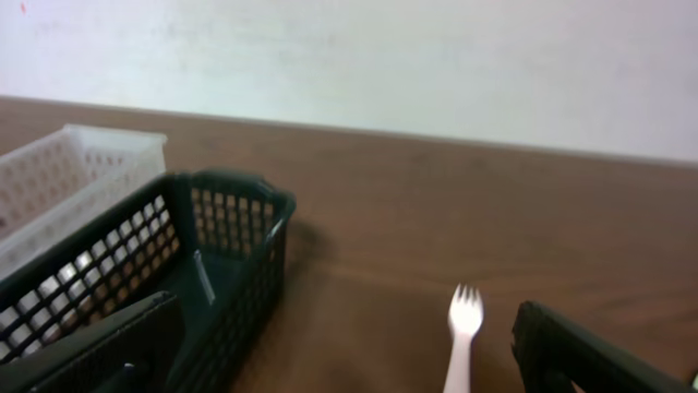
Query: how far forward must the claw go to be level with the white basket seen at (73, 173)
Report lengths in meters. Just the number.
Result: 0.267
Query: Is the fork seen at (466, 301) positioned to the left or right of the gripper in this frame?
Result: right
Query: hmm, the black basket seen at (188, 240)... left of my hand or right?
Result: left
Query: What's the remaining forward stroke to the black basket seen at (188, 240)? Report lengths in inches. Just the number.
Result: 8.4
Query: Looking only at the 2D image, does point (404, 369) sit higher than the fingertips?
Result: no
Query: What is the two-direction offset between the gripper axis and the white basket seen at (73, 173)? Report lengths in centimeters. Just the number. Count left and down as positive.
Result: [28.5, 5.9]
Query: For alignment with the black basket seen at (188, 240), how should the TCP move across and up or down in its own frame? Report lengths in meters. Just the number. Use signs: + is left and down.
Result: [0.151, 0.107]
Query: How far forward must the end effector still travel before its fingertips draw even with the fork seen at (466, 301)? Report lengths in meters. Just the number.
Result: 0.166
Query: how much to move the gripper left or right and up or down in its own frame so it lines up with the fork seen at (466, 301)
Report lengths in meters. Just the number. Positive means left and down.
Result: [-0.102, 0.138]
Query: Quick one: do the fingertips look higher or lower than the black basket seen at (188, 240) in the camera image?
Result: lower
